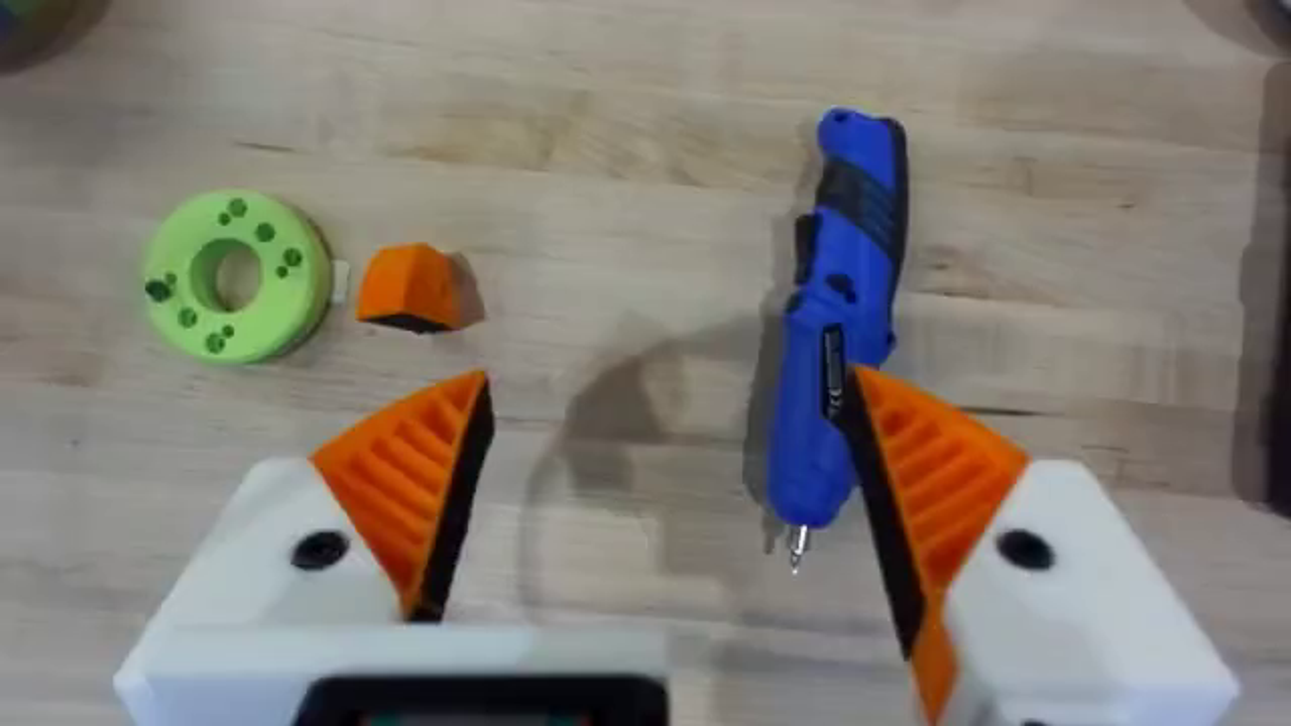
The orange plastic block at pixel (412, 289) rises 8.7 centimeters from the tabletop.
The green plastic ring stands 2.3 centimeters high.
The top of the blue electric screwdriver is 4.5 centimeters above the tabletop.
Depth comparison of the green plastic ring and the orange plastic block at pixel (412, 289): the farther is the green plastic ring.
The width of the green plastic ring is 9.1 centimeters.
